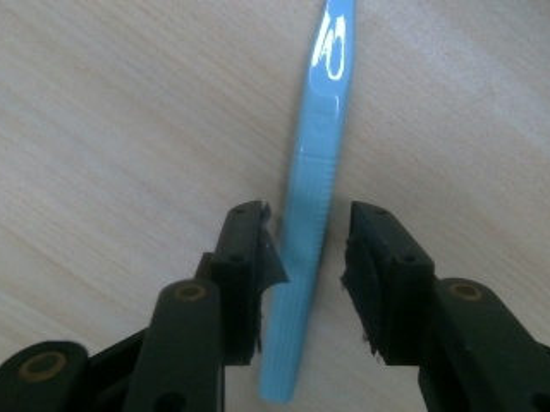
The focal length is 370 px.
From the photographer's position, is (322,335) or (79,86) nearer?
(79,86)

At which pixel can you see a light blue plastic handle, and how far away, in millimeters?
(318,172), 108 millimeters

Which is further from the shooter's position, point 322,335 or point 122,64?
point 322,335

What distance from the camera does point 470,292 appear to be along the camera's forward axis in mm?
67

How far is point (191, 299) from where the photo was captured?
0.065 metres

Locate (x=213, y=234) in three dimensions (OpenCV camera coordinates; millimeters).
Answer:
(-19, 9, 119)

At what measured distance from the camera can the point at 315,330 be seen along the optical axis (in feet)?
0.421

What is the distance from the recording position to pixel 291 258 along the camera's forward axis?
11.6 cm

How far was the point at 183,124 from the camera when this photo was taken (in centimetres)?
11.0

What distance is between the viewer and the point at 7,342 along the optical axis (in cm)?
13.4

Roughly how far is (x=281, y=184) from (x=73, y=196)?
0.066 meters

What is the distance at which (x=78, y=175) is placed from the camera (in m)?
0.116

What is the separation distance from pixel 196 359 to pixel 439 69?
0.319 ft

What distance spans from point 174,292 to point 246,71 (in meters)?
0.067

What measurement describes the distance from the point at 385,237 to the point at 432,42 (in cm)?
6.0

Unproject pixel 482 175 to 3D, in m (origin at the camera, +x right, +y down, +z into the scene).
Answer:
(0.062, -0.009, 0.111)

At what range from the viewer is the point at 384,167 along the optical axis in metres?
0.112
